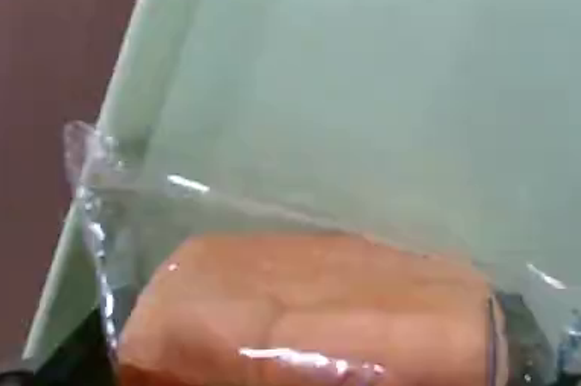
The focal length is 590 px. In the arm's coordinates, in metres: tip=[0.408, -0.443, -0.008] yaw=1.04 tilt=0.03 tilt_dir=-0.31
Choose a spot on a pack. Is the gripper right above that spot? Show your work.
Pack: pixel (304, 344)
Spot straight below the gripper: (321, 299)
Gap right in the picture ≈ 0.001 m
Gap up in the picture ≈ 0.017 m, after correcting for the viewing angle (in raw pixels, the point is below the landing spot)
Picture right, in the arm's axes = (cos(yaw), sin(yaw)) = (cos(1.04), sin(1.04)) = (0.506, 0.862)
Picture up, in the arm's axes = (-sin(yaw), cos(yaw)) = (-0.862, 0.506)
Move = gap right * picture right + gap up * picture up = 0.001 * (0.506, 0.862) + 0.017 * (-0.862, 0.506) = (-0.014, 0.009) m
New position = tip + move = (0.408, -0.443) + (-0.014, 0.009) = (0.394, -0.434) m
Length of the move = sqrt((-0.014)^2 + 0.009^2) = 0.017 m
Lined up (within 0.02 m)? 0.017 < 0.02, so yes
